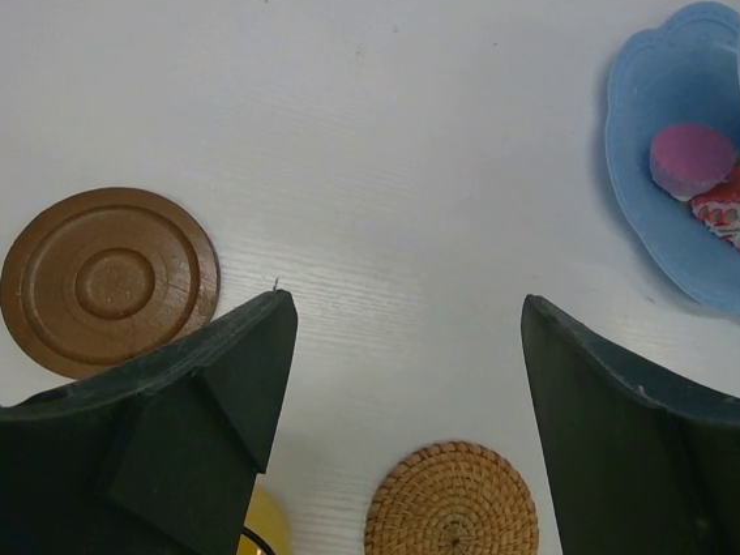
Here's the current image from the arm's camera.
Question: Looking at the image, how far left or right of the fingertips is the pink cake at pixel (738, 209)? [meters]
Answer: 0.224 meters to the right.

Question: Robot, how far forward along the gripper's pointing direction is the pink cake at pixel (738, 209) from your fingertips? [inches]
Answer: Approximately 6.5 inches.

